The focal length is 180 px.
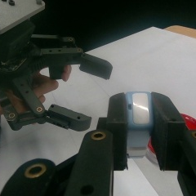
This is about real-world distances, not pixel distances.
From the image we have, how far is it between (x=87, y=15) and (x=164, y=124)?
0.817 meters

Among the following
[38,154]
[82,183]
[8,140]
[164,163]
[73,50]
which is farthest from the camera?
[8,140]

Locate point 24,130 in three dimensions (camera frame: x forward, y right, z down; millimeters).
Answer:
(324, -124, 57)

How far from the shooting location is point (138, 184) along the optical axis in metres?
0.195

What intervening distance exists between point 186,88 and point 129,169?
179 mm

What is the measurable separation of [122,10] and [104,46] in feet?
1.371

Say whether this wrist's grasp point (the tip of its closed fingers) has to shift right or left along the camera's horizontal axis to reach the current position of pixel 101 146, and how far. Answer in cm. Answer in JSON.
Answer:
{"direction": "left", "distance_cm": 2.3}

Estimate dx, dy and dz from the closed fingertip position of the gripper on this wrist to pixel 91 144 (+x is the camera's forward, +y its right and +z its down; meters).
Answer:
(-0.045, -0.026, 0.010)

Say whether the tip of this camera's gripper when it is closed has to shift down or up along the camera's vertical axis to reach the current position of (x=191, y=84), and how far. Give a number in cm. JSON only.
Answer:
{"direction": "up", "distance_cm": 3.1}

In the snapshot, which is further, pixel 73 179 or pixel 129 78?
pixel 129 78

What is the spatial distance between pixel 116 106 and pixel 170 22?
1081 millimetres

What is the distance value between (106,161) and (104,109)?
0.848 feet

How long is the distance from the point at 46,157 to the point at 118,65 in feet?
0.866

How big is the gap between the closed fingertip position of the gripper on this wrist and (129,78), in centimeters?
26.8

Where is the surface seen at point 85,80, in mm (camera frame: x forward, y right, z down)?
(410, -27, -40)

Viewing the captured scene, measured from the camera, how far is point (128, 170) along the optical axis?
211 mm

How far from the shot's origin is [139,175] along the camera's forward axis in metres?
0.201

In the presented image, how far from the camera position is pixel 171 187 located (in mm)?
181

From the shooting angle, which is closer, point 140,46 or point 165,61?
point 165,61

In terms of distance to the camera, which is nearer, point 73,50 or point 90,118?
point 90,118

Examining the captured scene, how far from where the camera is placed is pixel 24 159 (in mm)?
273

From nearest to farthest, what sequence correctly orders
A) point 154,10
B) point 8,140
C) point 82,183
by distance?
point 82,183 < point 8,140 < point 154,10

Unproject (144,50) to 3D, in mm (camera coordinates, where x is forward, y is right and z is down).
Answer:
(460, 123, -127)

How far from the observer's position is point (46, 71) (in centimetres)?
49.7

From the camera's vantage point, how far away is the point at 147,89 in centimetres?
32.6

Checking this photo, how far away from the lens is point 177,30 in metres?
0.566

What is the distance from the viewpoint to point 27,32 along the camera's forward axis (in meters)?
0.176
